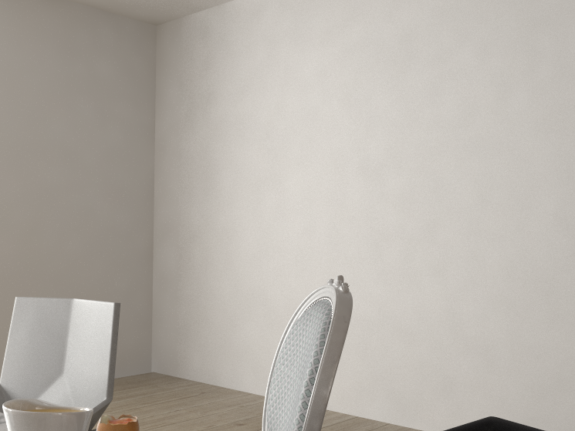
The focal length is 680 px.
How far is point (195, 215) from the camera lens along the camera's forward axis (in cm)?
443

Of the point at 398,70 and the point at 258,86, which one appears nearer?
the point at 398,70

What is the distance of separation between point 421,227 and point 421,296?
1.08 ft

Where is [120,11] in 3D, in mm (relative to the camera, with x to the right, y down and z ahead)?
(-1079, -1322, 4508)

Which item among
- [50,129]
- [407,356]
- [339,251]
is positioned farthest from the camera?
[50,129]

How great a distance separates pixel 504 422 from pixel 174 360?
3.60 metres

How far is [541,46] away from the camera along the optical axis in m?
2.87

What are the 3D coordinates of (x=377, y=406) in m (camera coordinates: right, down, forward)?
(0.45, 0.96, 3.39)

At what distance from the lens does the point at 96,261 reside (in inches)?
174

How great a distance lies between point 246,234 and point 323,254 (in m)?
0.61

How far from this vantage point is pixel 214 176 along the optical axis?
4305 mm

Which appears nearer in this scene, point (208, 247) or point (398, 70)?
point (398, 70)

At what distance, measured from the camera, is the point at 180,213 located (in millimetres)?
4529

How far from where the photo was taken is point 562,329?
2764 millimetres

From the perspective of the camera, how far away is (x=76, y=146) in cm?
433

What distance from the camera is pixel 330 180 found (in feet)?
12.0

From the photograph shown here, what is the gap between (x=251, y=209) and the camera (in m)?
4.06

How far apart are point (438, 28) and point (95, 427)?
2.50 metres

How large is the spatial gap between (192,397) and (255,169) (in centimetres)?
136

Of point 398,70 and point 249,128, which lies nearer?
point 398,70

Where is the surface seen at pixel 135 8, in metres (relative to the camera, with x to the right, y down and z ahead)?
(-0.97, -1.32, 4.43)

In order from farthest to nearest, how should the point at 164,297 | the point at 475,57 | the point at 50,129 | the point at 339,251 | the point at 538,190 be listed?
1. the point at 164,297
2. the point at 50,129
3. the point at 339,251
4. the point at 475,57
5. the point at 538,190

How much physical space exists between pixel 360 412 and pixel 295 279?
2.62 ft
